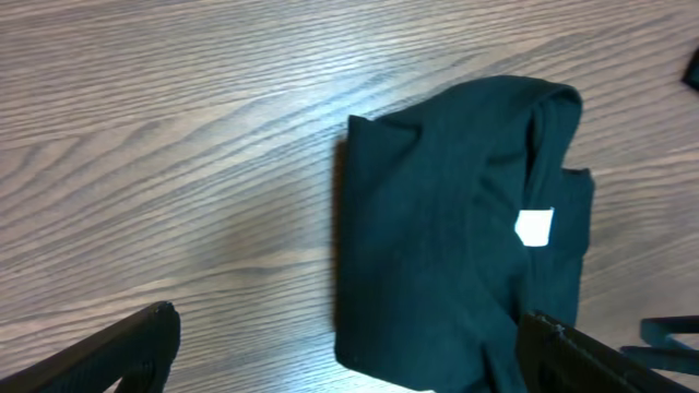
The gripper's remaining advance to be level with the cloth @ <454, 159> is 13.6 cm.
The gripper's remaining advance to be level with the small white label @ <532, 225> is 15.1 cm.
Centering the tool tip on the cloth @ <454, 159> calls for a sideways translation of 6.5 cm right.
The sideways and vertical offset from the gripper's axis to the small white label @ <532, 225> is 13.2 cm right and 5.8 cm down.
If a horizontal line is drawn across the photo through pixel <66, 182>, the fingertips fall below it.
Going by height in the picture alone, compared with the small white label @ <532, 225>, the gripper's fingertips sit lower.
